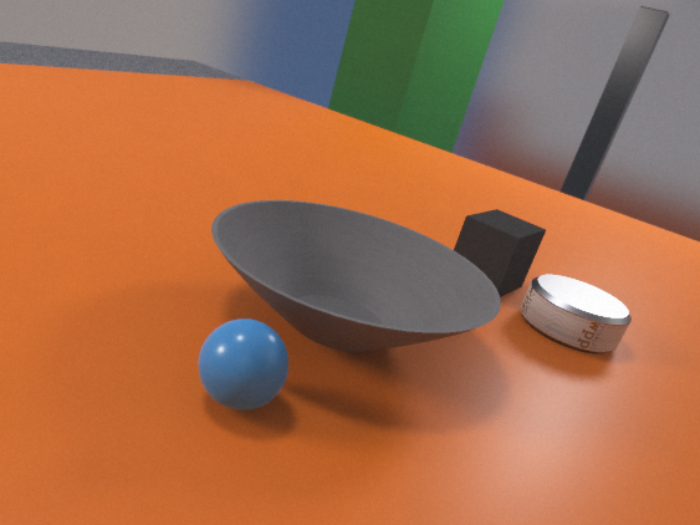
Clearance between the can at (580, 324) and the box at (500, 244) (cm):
2.0
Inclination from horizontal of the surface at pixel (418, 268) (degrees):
41
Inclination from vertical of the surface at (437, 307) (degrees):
50
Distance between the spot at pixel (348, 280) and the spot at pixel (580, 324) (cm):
19.1
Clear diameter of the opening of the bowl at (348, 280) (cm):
19.6
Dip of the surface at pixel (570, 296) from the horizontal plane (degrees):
1
